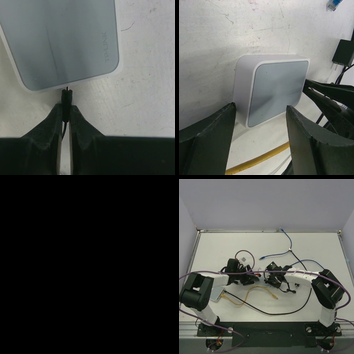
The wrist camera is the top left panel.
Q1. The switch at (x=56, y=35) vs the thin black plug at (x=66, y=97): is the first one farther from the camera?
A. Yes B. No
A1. B. No

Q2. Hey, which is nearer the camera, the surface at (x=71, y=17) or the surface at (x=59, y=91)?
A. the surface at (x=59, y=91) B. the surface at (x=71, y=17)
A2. B. the surface at (x=71, y=17)

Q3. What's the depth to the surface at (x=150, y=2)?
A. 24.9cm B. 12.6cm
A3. B. 12.6cm

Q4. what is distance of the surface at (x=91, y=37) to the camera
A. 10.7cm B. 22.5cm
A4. A. 10.7cm

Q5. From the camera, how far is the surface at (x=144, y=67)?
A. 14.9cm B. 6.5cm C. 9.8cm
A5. A. 14.9cm

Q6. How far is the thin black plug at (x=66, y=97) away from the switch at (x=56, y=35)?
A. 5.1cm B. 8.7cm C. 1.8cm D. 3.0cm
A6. A. 5.1cm

